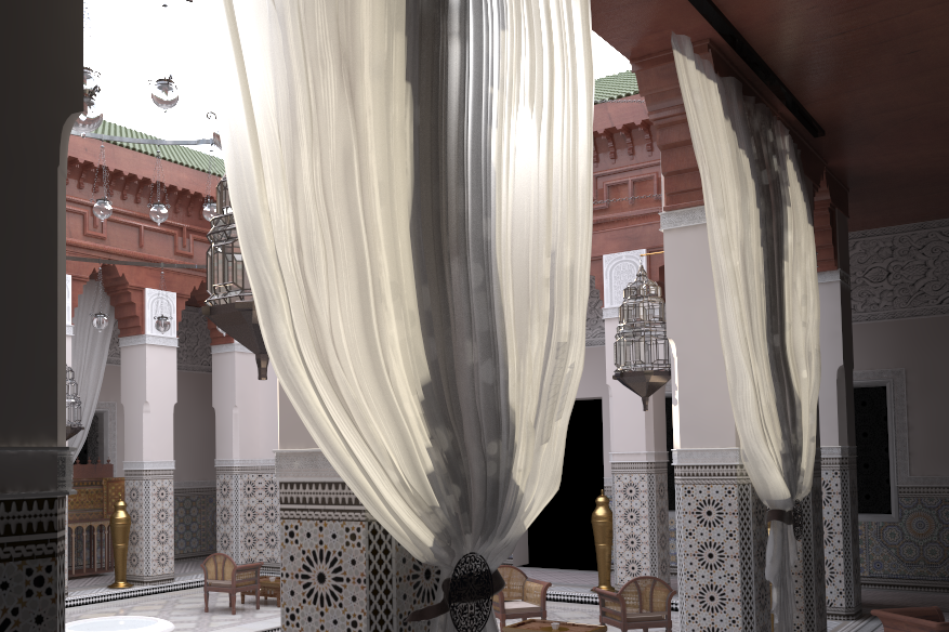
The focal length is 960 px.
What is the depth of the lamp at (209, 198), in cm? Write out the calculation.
Endpoints: (212, 142), (210, 224)
Actual size ≈ 35.3 cm
Size in pixels = sqrt((212 - 210)^2 + (224 - 142)^2) = 82 px
Distance from the camera = focal length * actual size / size in pixels = 960 * 35.3 / 82 = 413.3 cm
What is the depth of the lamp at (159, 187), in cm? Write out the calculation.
Endpoints: (154, 145), (166, 220)
Actual size ≈ 32.5 cm
Size in pixels = sqrt((166 - 154)^2 + (220 - 145)^2) = 76 px
Distance from the camera = focal length * actual size / size in pixels = 960 * 32.5 / 76 = 410.5 cm
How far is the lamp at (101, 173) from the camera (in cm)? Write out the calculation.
Endpoints: (101, 143), (103, 222)
Actual size ≈ 33.5 cm
Size in pixels = sqrt((103 - 101)^2 + (222 - 143)^2) = 79 px
Distance from the camera = focal length * actual size / size in pixels = 960 * 33.5 / 79 = 407.1 cm
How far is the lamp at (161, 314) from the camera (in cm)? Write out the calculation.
Endpoints: (161, 267), (164, 333)
Actual size ≈ 34.0 cm
Size in pixels = sqrt((164 - 161)^2 + (333 - 267)^2) = 66 px
Distance from the camera = focal length * actual size / size in pixels = 960 * 34.0 / 66 = 494.5 cm
